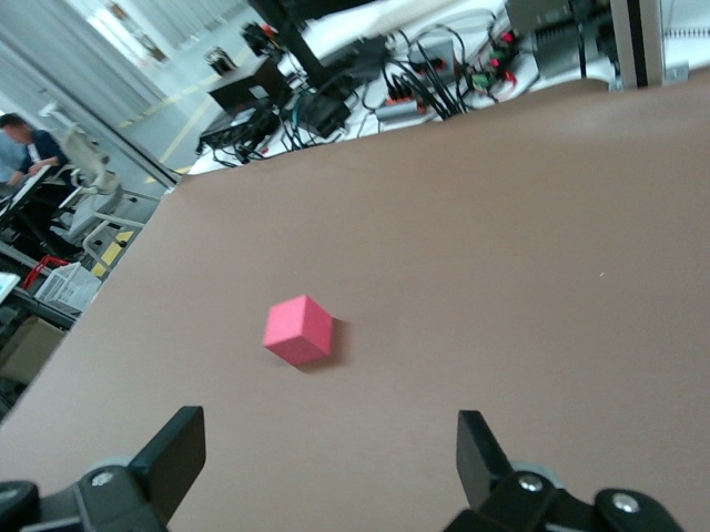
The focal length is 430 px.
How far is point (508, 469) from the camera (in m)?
0.115
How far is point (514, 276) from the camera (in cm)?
46.1
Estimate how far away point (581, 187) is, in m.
0.477
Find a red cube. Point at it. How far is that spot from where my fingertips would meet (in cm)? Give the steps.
Where the fingertips would meet: pixel (331, 433), depth ≈ 16.4 cm
Red cube: pixel (300, 327), depth ≈ 51.1 cm
Ahead = object depth − fingertip depth = 51.1 − 16.4 = 34.7 cm
Right of the fingertips ≈ -5.9 cm
Down from the fingertips ≈ 0.5 cm
Total distance = √(ahead² + right² + down²) = √(34.7² + (-5.9)² + 0.5²) = 35.2 cm
